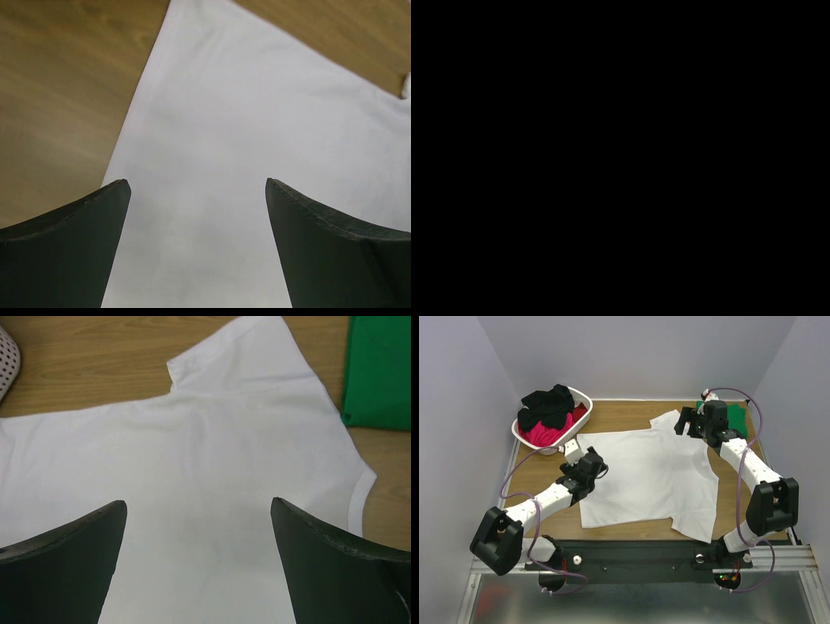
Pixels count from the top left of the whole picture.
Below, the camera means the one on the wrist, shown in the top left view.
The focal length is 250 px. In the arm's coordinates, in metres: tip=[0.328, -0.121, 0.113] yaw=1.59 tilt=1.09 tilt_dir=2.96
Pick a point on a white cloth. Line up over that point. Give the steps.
White cloth: at (257, 128)
Where the gripper would land: (165, 190)
Gap right in the picture ≈ 0.100 m
Gap up in the picture ≈ 0.069 m
Picture right, in the arm's axes = (cos(yaw), sin(yaw)) = (cos(1.59), sin(1.59)) = (-0.019, 1.000)
Picture up, in the arm's axes = (-sin(yaw), cos(yaw)) = (-1.000, -0.019)
Move = gap right * picture right + gap up * picture up = 0.100 * (-0.019, 1.000) + 0.069 * (-1.000, -0.019) = (-0.071, 0.099) m
New position = tip + move = (0.328, -0.121) + (-0.071, 0.099) = (0.257, -0.022) m
Distance to move = sqrt((-0.071)^2 + 0.099^2) = 0.122 m
Lined up already (within 0.02 m)? 0.122 >= 0.02, so no
